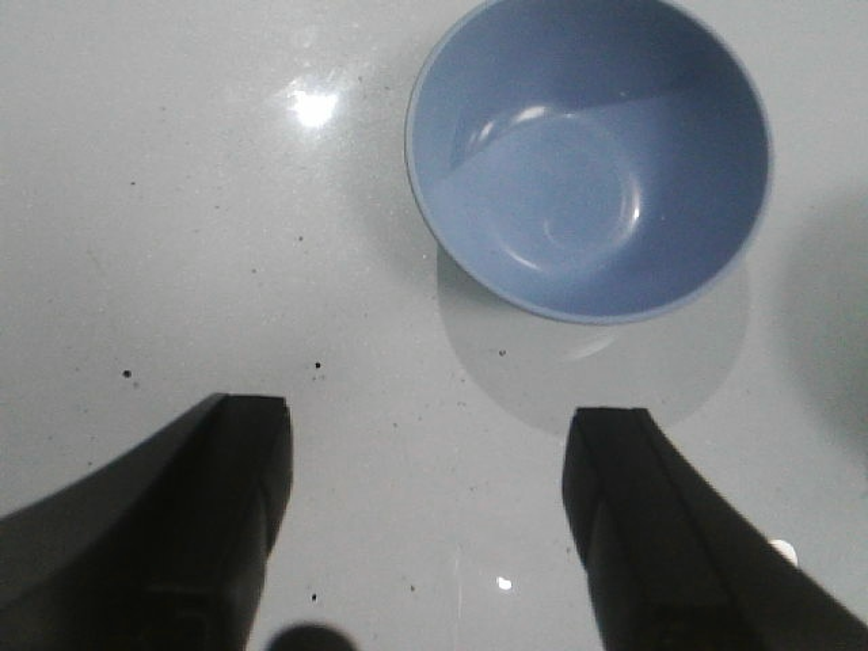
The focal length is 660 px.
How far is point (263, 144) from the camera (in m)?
0.303
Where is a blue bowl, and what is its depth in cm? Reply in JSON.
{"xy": [589, 136], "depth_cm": 30.1}
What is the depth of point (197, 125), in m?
0.305
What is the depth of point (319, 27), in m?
0.318
